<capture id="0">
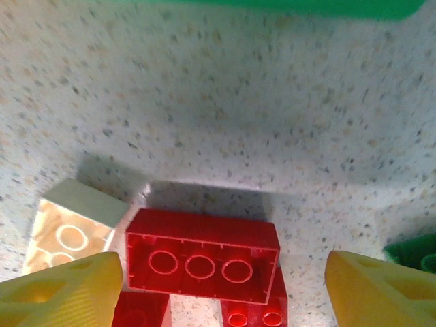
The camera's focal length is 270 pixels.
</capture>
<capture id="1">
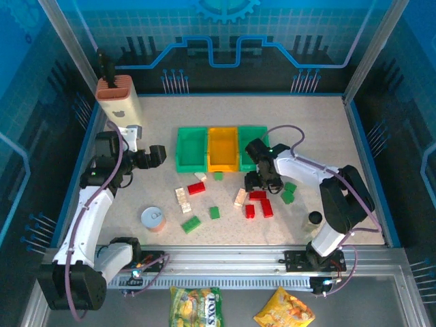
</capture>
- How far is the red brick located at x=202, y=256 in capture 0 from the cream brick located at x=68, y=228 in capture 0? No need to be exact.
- 0.06 m
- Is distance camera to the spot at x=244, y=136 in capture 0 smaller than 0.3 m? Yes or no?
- yes
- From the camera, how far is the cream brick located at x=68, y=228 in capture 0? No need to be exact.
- 0.11 m
